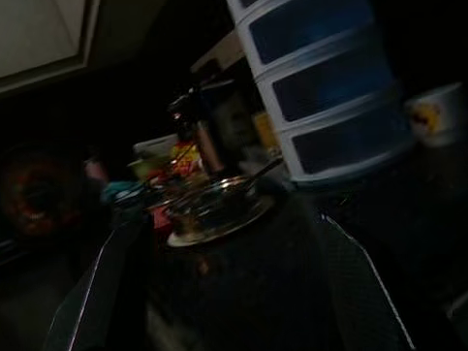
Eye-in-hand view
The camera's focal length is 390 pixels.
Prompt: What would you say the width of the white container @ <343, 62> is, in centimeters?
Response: Approximately 11.0 centimeters.

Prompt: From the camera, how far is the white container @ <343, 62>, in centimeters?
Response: Approximately 65.6 centimeters.

